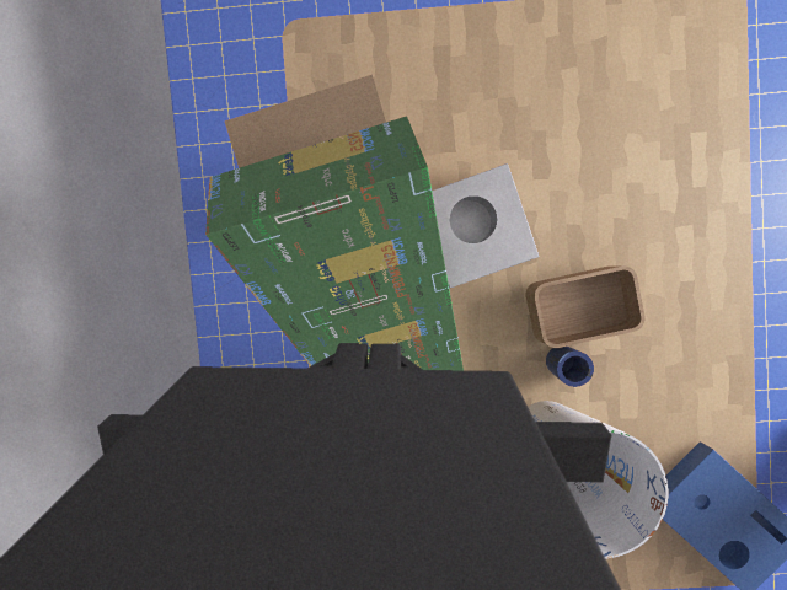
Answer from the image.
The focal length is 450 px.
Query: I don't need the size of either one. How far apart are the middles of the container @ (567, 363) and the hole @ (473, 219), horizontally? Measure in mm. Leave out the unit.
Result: 154
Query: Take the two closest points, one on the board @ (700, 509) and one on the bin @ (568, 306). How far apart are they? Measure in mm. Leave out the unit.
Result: 131
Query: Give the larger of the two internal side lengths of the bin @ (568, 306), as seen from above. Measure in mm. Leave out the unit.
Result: 82
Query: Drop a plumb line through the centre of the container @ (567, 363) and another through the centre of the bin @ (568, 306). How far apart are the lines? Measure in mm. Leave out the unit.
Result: 54
